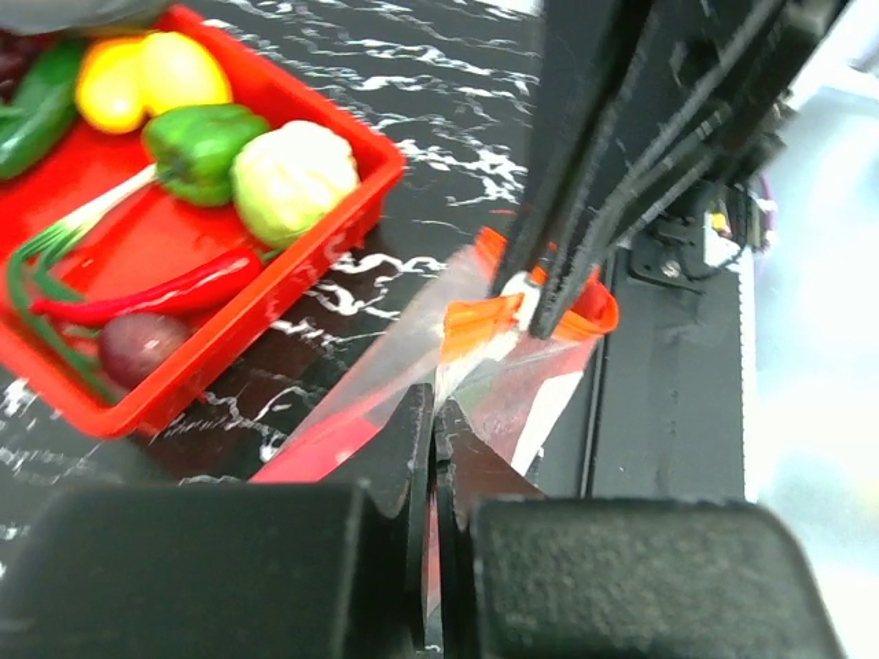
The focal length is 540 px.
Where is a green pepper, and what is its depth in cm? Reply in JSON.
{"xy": [199, 137], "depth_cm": 40.8}
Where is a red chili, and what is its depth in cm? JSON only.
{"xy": [153, 294], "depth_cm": 38.4}
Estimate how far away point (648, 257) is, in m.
0.487
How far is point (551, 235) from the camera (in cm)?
14.4
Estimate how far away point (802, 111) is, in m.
0.614
